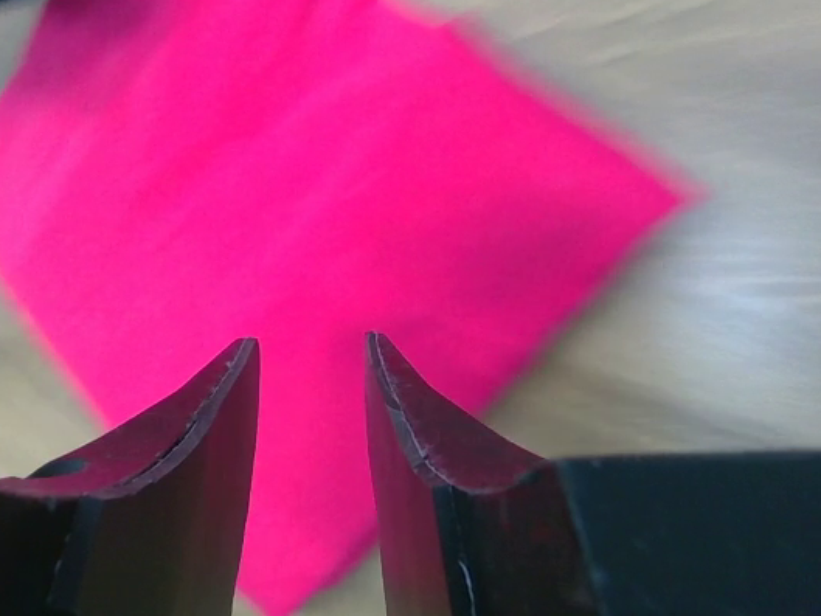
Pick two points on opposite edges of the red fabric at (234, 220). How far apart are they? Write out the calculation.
Physical size ≈ 21.1 cm
Endpoints: (82, 390), (419, 15)
Size in pixels = √((419 − 82)² + (390 − 15)²) = 504 px
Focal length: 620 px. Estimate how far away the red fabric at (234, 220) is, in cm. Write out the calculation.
Distance from the camera = focal length × physical size / size in pixels = 620 × 21.1 / 504 = 26.0 cm
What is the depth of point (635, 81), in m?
0.20
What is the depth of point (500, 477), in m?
0.07
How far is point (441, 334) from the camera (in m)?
0.22
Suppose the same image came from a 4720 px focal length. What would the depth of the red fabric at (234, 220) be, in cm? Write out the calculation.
Distance from the camera = focal length × physical size / size in pixels = 4720 × 21.1 / 504 = 197.6 cm
